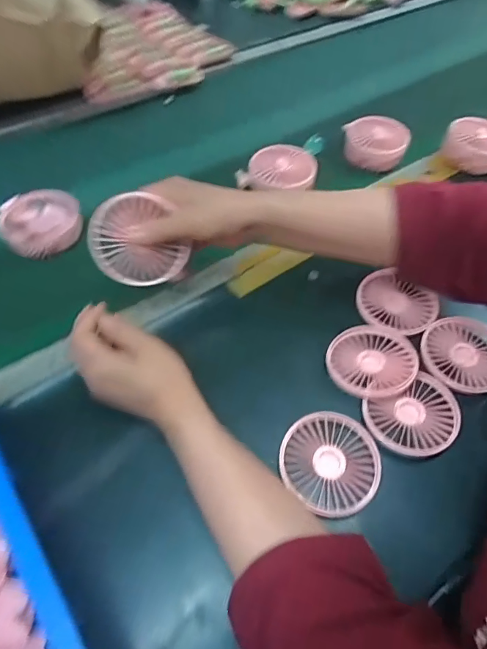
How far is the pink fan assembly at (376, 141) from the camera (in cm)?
64.3
